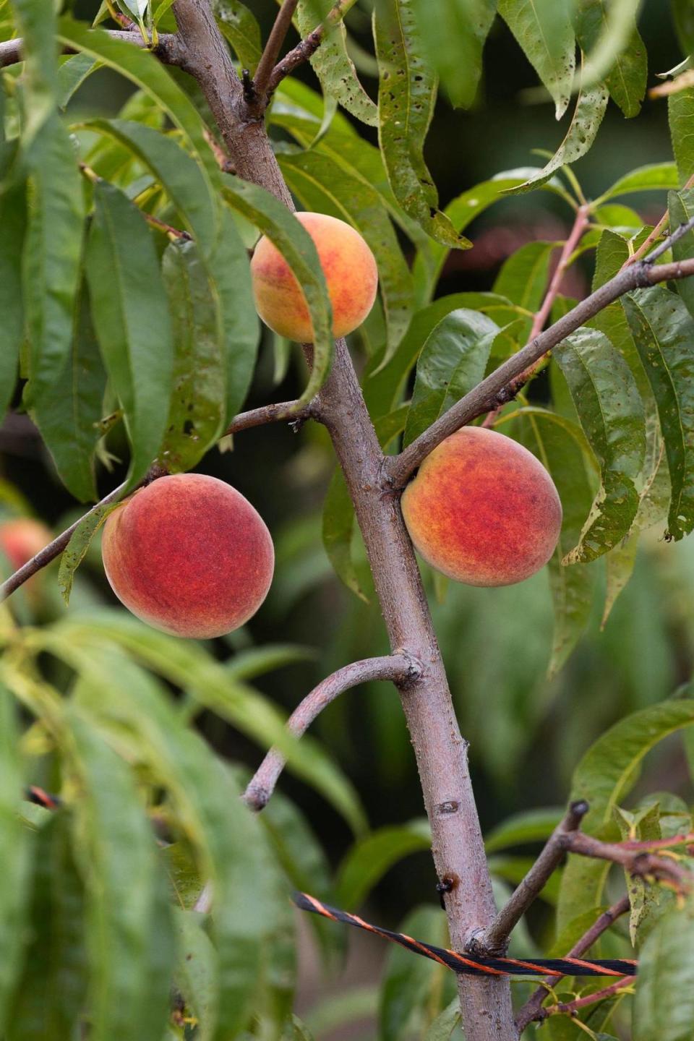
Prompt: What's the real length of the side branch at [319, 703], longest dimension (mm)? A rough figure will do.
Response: 84 mm, roughly.

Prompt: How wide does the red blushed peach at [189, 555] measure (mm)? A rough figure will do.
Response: About 72 mm.

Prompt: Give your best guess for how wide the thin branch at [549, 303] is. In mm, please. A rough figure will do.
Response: Roughly 5 mm.

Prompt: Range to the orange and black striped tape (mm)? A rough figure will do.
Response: Roughly 672 mm.

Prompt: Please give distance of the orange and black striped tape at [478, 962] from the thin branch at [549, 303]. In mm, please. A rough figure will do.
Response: Estimated: 326 mm.

